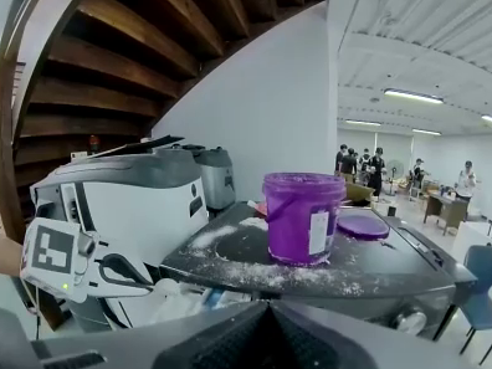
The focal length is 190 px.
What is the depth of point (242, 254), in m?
0.399
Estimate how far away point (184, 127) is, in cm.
163.1
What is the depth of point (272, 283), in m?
0.303
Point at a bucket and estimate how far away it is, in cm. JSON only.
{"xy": [302, 200], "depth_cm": 30.9}
